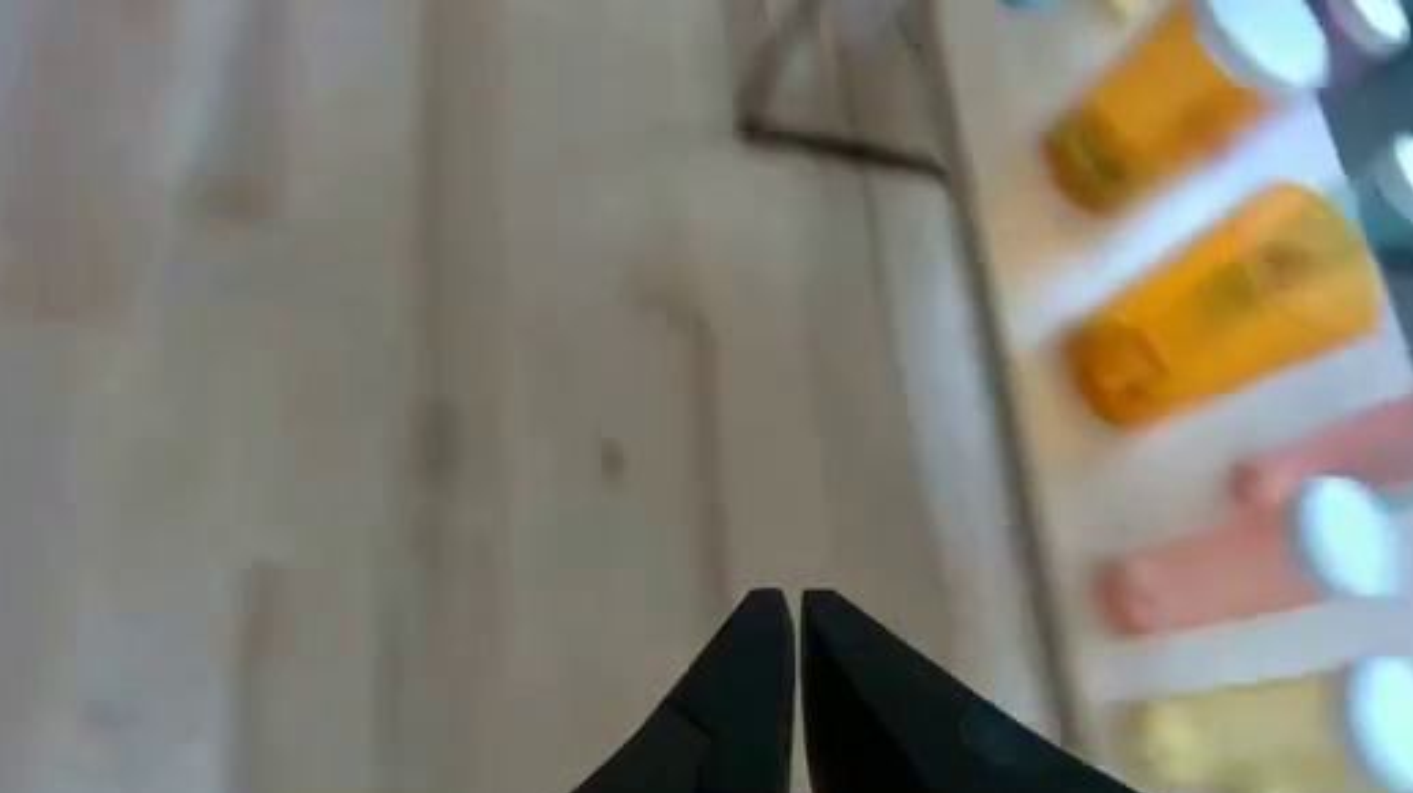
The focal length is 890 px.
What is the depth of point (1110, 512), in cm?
24.1
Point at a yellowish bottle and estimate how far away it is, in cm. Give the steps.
Position in the image: (1264, 296)
Opposite edges: (1192, 244), (1248, 380)
Size in pixels = sqrt((1248 - 1192)^2 + (380 - 244)^2) = 147 px
True size: about 3.8 cm
Depth = focal length * true size / size in pixels = 890 * 3.8 / 147 = 23.0 cm
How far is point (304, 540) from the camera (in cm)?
29.7
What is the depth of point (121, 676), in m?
0.265
